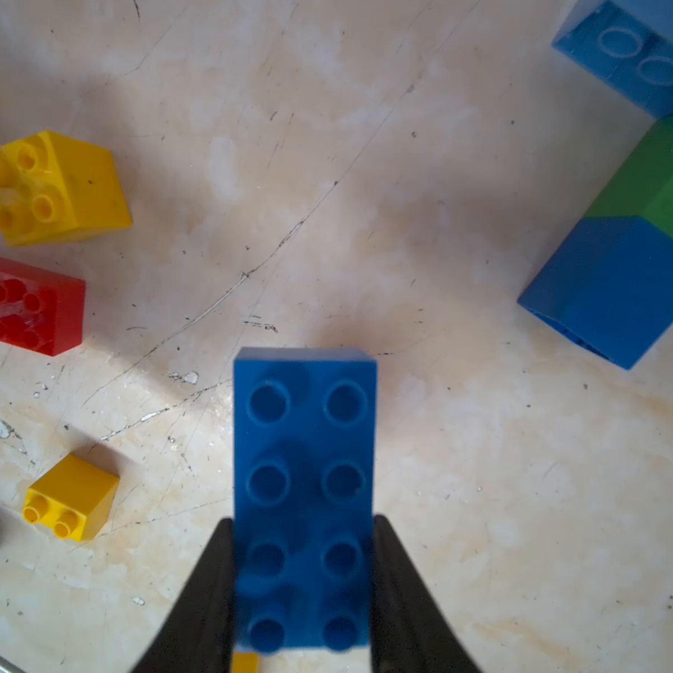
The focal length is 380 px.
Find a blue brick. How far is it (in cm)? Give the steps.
Location: (303, 391)
Edge pixels: (234, 500), (371, 500)
Span in the image = 371 - 234 = 137 px
Physical span ≈ 3.0 cm
Distance from the camera = focal length * physical span / span in the image = 380 * 3.0 / 137 = 8.3 cm
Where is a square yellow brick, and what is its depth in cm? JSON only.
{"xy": [49, 178], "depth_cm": 13.4}
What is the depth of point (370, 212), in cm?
16.0
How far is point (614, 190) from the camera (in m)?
0.14
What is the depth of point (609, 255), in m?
0.12
